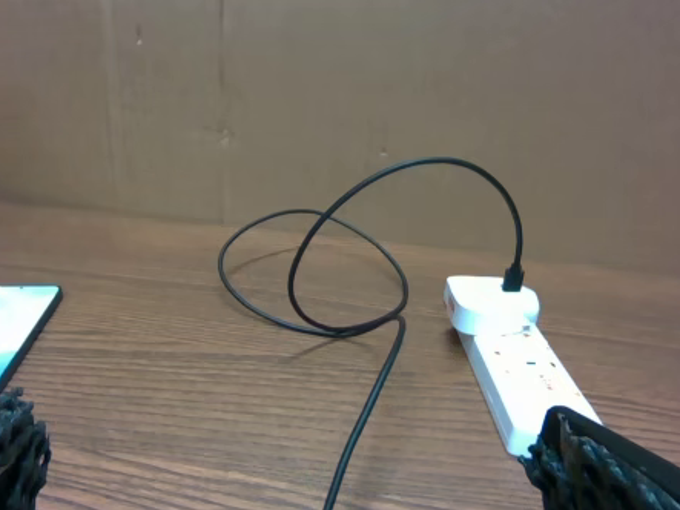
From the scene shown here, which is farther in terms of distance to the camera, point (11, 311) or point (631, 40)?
point (631, 40)

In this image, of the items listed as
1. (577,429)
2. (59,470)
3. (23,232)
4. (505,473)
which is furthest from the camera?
(23,232)

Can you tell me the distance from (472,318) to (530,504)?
5.61 inches

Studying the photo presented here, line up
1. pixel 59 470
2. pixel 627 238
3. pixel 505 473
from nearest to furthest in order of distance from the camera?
1. pixel 59 470
2. pixel 505 473
3. pixel 627 238

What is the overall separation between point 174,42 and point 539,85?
15.95 inches

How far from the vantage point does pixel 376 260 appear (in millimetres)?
578

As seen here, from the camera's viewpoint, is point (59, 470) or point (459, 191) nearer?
point (59, 470)

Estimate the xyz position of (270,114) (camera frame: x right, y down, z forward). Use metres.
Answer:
(-0.082, -0.165, 0.576)

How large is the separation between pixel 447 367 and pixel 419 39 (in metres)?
0.341

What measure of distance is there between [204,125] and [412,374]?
14.99 inches

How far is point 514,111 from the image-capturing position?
55.8 centimetres

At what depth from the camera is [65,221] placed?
60.2 cm

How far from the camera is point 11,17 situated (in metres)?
0.548

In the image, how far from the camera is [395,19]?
52.4 cm

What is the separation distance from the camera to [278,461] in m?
0.313

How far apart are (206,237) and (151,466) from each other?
337 mm

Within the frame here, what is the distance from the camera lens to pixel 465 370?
0.413m

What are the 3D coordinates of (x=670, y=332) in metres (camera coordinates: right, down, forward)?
(0.309, 0.073, 0.495)

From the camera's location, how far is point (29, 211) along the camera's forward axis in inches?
24.52

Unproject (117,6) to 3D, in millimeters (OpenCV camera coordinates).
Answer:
(-252, -280, 535)

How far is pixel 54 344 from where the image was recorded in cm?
38.9

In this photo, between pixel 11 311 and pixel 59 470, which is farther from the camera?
pixel 11 311

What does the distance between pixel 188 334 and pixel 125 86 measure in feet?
1.101
